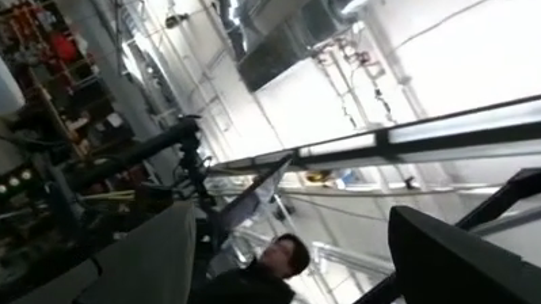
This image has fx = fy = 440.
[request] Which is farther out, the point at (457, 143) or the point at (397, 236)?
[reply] That would be the point at (457, 143).
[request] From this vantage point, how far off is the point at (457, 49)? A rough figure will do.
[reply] About 2.3 metres from the camera.
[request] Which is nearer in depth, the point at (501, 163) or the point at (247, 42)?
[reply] The point at (501, 163) is nearer.
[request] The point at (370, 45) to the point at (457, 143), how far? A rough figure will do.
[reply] It comes to 0.9 metres.
